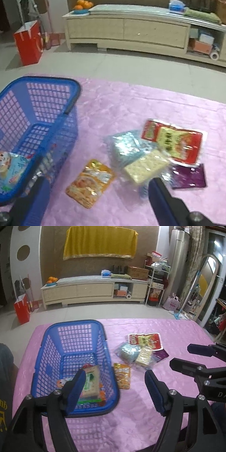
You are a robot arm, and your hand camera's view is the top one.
Looking at this photo, what's the depth of the red packet at (173, 140)? (Unit: centimeters) Reply in plain English. -> The red packet at (173, 140) has a depth from the camera of 34.4 centimeters.
Where along the depth axis is the cracker pack at (145, 168), counting from the camera? (Unit: centimeters) Reply in plain English. -> Relative to the camera, the cracker pack at (145, 168) sits at a depth of 29.5 centimeters.
Is point (59, 23) more distant from the camera than 100 centimeters? True or false? -> true
